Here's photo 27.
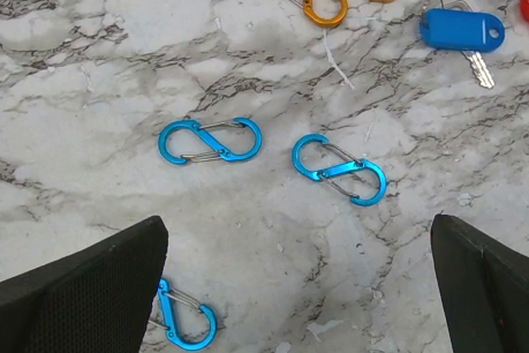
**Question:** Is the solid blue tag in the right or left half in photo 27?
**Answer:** Right

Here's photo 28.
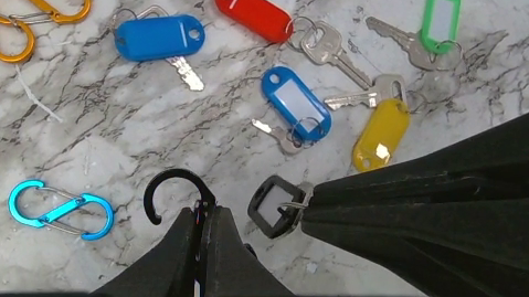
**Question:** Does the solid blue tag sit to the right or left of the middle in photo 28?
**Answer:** Left

